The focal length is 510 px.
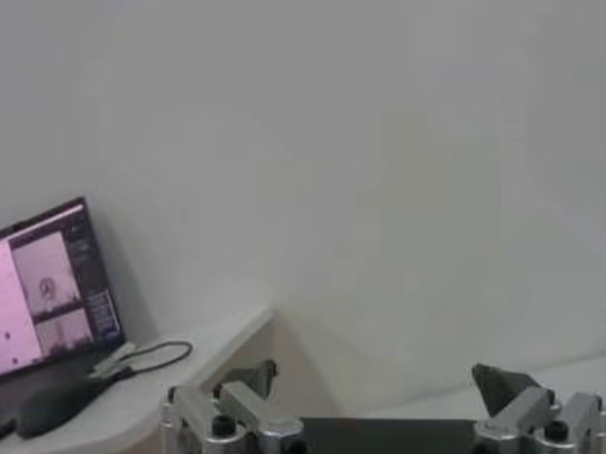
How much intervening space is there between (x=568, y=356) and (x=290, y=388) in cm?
41.7

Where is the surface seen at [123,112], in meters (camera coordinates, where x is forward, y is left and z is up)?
(0.814, 0.273, 0.175)

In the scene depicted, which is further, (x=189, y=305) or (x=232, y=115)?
(x=189, y=305)

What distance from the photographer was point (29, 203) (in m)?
0.898

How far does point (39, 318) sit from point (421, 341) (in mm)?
635

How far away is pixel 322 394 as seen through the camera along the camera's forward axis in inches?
30.69

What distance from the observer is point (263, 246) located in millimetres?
772

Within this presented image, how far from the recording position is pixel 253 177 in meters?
0.760

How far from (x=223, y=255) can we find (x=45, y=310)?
13.00 inches

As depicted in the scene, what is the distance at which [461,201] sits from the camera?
0.668m

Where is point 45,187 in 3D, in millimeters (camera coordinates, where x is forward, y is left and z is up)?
(884, 423, 64)

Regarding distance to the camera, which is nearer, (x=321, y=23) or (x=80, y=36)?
(x=321, y=23)

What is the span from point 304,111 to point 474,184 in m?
0.258

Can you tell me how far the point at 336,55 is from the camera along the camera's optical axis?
0.694 m

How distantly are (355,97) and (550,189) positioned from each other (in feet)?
0.942

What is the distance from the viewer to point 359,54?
2.244 ft

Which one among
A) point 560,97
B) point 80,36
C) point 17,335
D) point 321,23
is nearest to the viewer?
point 560,97

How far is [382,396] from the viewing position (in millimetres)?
748

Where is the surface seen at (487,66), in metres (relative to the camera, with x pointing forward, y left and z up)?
(0.632, -0.237, 0.205)

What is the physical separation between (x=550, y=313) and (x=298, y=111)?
0.447 m

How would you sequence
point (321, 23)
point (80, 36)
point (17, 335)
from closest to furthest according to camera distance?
point (321, 23)
point (80, 36)
point (17, 335)

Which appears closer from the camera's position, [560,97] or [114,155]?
[560,97]

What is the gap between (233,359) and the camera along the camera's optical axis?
815mm
